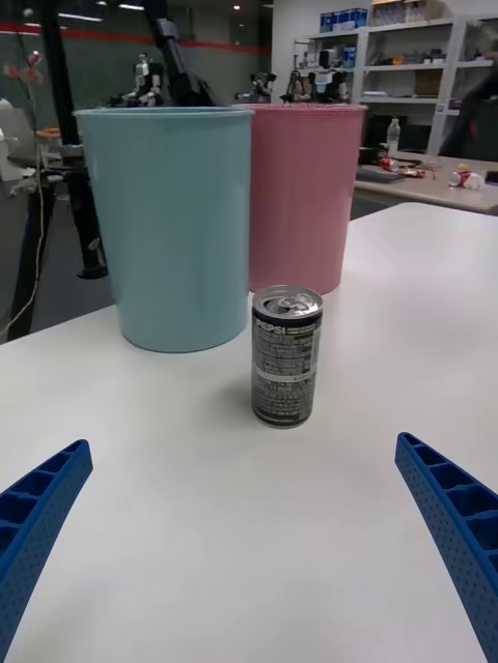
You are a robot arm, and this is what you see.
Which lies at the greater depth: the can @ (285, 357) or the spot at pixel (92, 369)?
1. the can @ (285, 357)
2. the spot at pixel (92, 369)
2
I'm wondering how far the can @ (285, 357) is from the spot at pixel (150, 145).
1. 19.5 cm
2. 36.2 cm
1
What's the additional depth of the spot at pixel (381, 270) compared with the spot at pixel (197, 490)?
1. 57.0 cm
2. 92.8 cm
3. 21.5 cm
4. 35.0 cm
4
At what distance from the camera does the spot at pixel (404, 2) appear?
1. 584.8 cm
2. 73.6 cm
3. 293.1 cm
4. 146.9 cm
1
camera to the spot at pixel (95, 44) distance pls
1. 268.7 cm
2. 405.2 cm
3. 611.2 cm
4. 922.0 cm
3
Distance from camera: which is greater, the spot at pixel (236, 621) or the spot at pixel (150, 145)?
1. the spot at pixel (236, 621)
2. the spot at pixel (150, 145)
2
